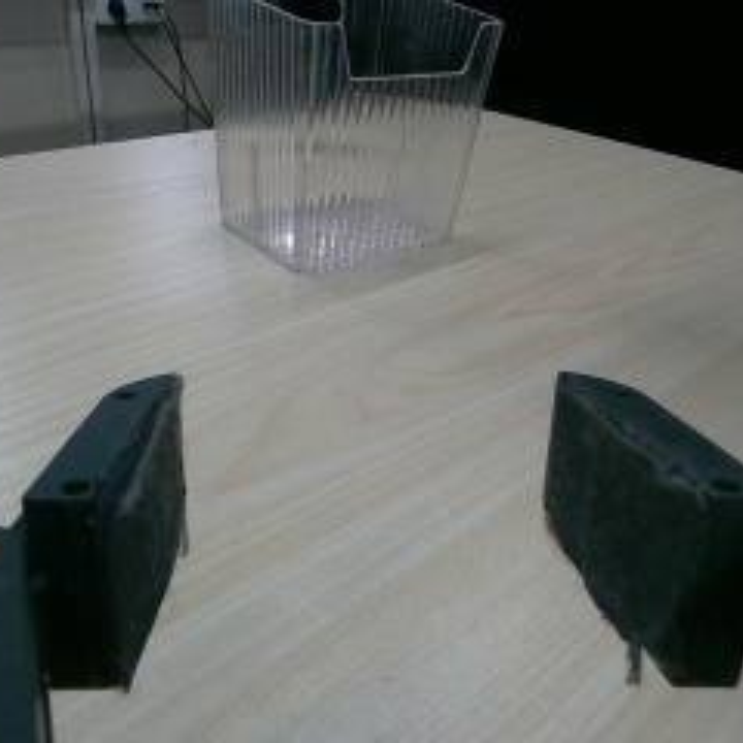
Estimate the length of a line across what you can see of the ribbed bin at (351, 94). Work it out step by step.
Real size ≈ 12.1 cm
Edge pixels: (218, 136), (472, 136)
Size in the image = 472 - 218 = 254 px
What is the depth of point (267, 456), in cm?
20.1
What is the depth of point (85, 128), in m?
1.600
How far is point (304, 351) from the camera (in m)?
0.252
